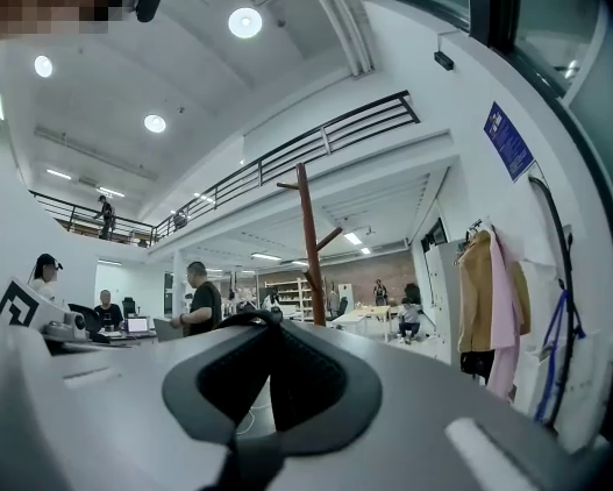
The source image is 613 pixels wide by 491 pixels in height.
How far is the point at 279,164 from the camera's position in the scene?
279.5 centimetres

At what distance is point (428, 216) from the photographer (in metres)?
3.368

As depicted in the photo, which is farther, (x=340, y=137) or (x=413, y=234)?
(x=413, y=234)

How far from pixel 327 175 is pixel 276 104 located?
7.856 ft

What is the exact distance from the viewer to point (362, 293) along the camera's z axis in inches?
252.95

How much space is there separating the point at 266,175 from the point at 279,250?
2660 mm

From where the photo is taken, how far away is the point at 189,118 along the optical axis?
3.392 m

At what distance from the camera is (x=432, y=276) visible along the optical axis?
236.8cm

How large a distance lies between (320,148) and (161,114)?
4.515 meters

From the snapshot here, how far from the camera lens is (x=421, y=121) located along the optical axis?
1.939 m

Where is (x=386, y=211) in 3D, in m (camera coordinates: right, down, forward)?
(1.709, -0.706, 3.574)

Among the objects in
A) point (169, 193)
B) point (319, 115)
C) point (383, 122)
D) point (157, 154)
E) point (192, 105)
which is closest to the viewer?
point (383, 122)

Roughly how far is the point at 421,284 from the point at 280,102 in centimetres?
667.0

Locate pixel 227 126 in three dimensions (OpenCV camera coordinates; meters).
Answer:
(-1.929, -3.020, 3.576)

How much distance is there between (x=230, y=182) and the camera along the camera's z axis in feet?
11.198

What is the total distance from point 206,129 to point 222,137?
106.5 centimetres

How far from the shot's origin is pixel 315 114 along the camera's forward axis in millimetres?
2716

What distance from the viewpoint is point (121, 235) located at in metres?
4.158

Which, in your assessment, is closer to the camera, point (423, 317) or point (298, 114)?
point (298, 114)

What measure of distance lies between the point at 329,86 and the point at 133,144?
5.941 m

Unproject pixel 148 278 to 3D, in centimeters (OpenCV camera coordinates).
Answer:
(-593.7, 137.5, 507.2)

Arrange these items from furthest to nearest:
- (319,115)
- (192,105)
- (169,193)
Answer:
(169,193)
(192,105)
(319,115)

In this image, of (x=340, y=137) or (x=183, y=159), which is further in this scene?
(x=183, y=159)
